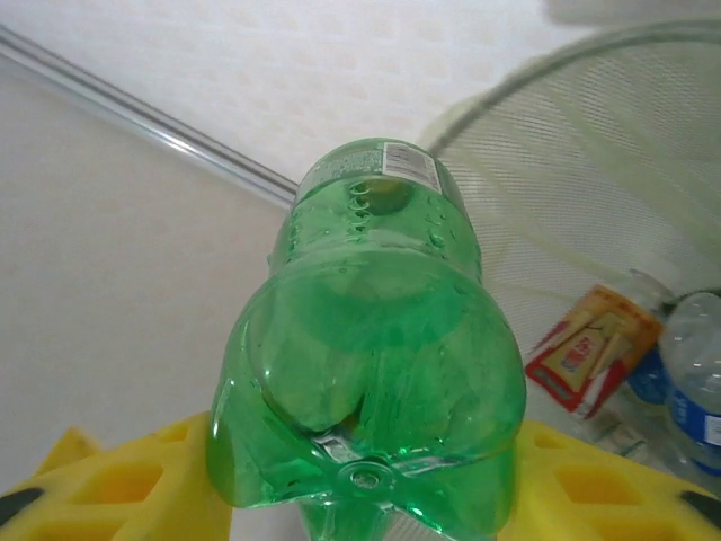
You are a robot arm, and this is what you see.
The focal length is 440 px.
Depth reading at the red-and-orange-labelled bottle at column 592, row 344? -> 31.8 centimeters
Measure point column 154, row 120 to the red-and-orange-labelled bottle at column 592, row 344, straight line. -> 66.5 centimeters
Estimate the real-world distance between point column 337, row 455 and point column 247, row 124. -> 64.8 centimeters
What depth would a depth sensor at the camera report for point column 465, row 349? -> 7.2 centimeters
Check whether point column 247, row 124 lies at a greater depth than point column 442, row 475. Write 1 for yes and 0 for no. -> 1
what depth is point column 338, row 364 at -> 6.9 centimeters
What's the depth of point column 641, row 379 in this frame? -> 33.6 centimeters
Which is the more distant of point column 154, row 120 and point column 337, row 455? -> Point column 154, row 120
